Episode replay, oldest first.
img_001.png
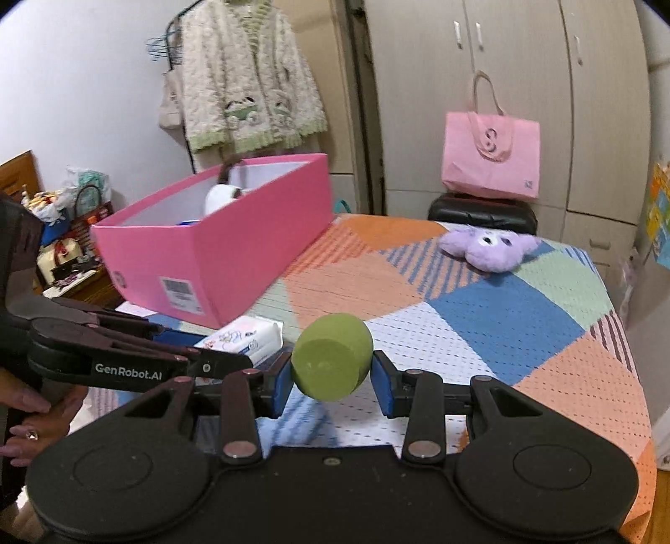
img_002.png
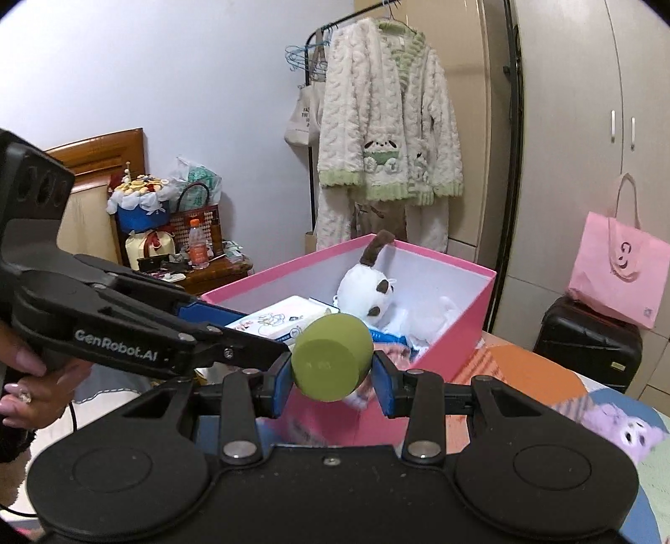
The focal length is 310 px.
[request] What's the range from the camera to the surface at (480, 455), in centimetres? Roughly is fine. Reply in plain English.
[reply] Estimated at 5 cm.
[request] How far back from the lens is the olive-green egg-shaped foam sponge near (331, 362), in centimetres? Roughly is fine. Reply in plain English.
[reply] It's roughly 12 cm from the lens.
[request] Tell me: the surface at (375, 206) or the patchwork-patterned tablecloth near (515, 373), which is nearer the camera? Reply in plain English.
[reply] Going with the patchwork-patterned tablecloth near (515, 373).
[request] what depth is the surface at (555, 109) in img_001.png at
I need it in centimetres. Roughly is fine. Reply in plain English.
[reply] Somewhere near 69 cm.
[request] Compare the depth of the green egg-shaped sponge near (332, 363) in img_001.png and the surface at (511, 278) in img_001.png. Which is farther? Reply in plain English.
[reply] The surface at (511, 278) in img_001.png, I'd say.
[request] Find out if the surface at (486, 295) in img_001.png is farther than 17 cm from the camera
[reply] Yep.
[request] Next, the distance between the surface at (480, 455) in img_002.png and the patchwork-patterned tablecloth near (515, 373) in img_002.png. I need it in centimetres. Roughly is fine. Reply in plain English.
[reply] They're about 36 cm apart.
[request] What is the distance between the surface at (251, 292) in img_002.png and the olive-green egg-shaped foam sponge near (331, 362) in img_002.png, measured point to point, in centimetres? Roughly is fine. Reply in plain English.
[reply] It comes to 23 cm.
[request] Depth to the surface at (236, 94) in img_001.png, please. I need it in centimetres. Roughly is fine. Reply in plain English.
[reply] About 85 cm.
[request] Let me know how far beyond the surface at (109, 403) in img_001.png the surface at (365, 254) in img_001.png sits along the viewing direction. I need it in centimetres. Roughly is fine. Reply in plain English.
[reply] 18 cm.
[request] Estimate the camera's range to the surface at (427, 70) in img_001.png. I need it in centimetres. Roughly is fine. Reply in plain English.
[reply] Maybe 82 cm.
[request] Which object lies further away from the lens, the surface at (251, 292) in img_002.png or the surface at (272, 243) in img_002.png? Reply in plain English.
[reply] The surface at (272, 243) in img_002.png is deeper.
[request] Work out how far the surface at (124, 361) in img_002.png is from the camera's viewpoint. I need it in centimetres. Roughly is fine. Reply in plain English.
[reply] Looks like 9 cm.
